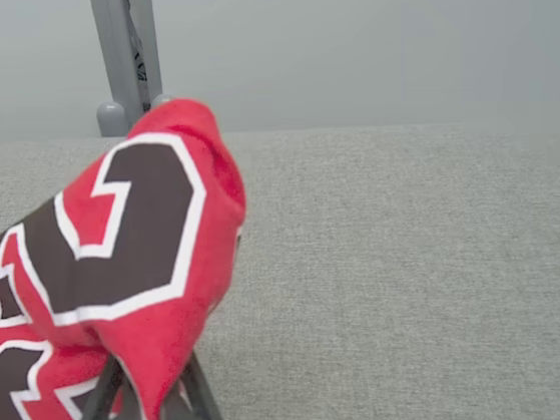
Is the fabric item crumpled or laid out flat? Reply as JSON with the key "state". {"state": "crumpled"}
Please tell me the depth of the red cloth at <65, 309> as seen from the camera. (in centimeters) 8.4
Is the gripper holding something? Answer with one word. Yes
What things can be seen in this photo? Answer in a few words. Red, black and white fabric, gripper fingers, a grey textured surface, grey metal bars
